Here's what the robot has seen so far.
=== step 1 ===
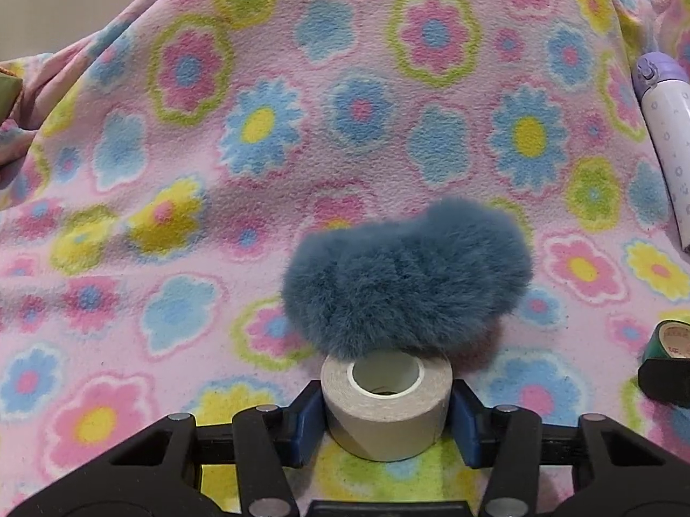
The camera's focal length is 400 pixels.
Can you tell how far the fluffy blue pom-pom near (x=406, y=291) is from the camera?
13.4 centimeters.
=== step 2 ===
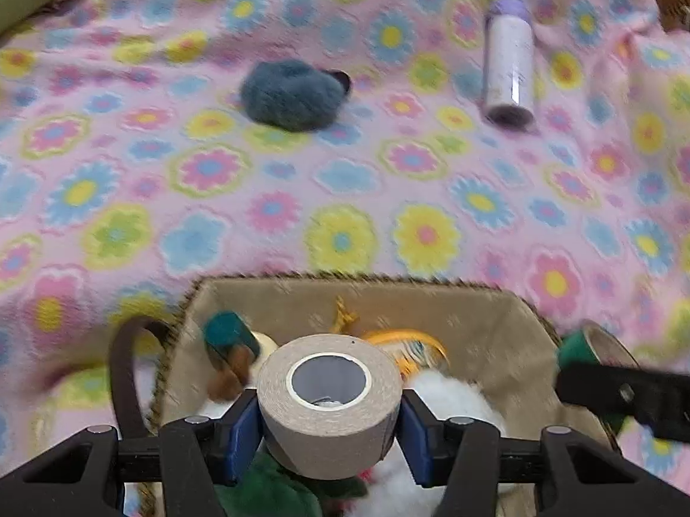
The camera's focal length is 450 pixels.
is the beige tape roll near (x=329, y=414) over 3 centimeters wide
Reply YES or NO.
YES.
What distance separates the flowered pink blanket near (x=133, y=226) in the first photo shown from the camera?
21.8 centimeters.
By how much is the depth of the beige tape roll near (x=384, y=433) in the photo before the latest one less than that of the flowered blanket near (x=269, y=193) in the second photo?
20.2 centimeters.
